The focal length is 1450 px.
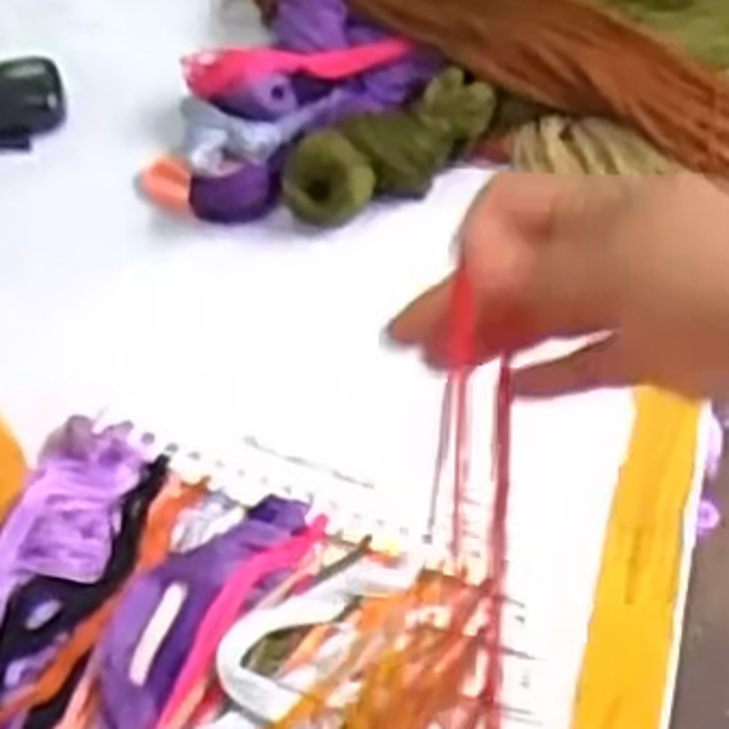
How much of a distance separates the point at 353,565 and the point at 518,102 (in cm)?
31.0

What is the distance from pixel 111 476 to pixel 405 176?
252 mm

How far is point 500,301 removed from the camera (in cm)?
47.7

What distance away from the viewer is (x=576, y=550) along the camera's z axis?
731 mm

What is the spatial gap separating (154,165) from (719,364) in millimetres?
535

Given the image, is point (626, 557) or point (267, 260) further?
point (267, 260)

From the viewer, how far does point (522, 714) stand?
0.691 meters

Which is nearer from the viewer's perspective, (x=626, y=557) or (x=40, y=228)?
(x=626, y=557)

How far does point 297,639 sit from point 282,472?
4.10 inches

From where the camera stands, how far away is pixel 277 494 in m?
0.777

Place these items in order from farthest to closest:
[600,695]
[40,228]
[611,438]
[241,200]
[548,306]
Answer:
[40,228] → [241,200] → [611,438] → [600,695] → [548,306]

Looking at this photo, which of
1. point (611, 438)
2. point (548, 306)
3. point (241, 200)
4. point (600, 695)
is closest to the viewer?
point (548, 306)

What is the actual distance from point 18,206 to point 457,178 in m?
0.291

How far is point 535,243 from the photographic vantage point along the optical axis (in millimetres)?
473

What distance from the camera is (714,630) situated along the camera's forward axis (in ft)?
4.477

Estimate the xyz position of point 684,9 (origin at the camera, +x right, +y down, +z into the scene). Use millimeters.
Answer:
(195, -217, 873)

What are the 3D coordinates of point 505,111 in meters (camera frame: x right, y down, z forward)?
(0.085, -0.153, 0.872)

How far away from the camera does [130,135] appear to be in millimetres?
934

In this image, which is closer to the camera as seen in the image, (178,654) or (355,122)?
(178,654)

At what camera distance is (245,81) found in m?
0.910

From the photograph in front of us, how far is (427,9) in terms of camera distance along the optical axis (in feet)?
2.941

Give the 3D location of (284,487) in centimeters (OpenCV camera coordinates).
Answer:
(-4.2, 6.6, 77.7)

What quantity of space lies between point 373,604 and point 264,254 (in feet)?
0.891
